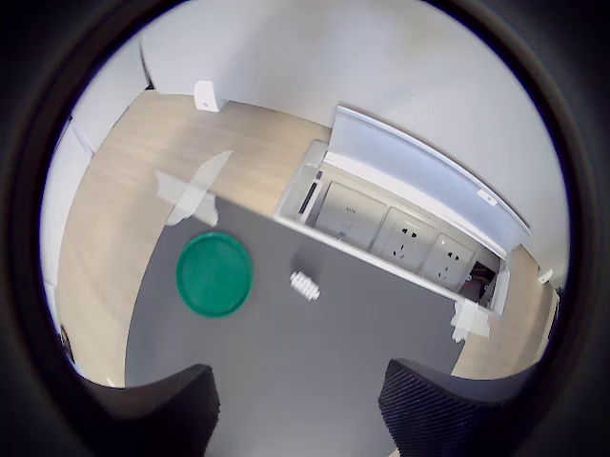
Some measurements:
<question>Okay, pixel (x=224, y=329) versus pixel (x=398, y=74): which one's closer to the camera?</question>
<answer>pixel (x=398, y=74)</answer>
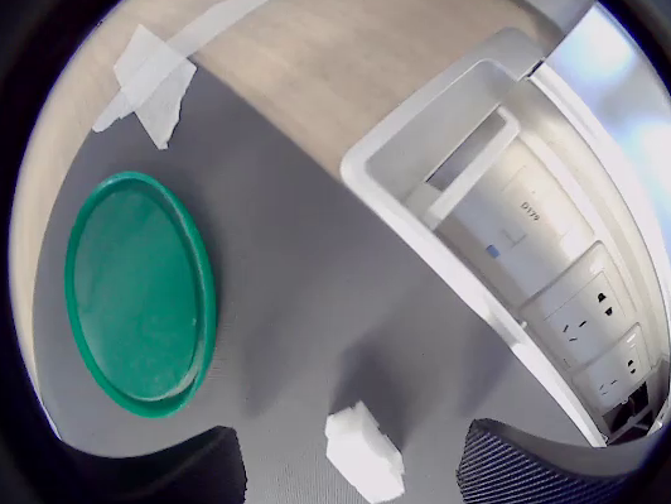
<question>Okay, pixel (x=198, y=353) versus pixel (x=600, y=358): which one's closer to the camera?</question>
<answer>pixel (x=198, y=353)</answer>
